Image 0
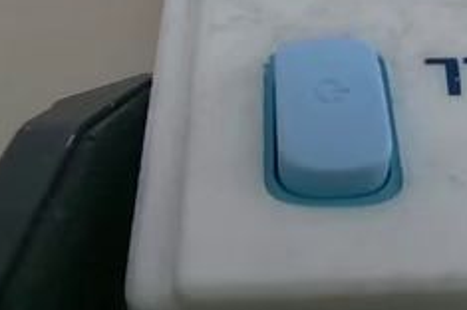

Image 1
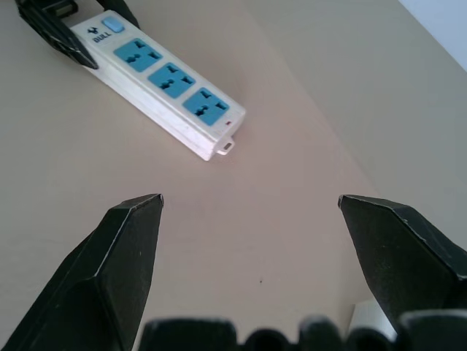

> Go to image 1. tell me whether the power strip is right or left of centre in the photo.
left
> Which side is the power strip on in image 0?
right
